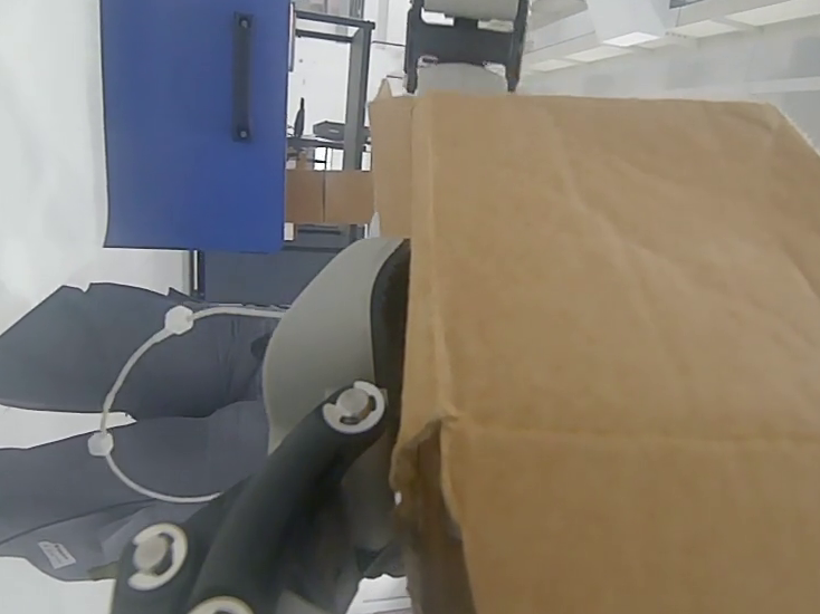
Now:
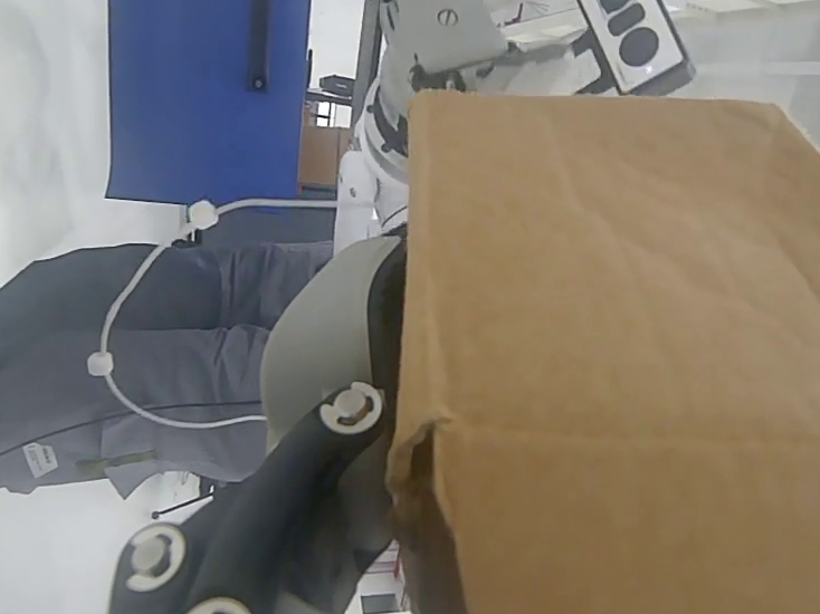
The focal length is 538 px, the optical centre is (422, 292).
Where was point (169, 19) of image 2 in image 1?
[158, 80]
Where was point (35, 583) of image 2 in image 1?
out of view
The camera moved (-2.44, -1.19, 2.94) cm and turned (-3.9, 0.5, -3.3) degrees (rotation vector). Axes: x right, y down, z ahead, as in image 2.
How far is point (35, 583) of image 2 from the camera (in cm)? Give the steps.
In image 1: out of view, so can't triangulate
Depth ≈ 189.5 cm
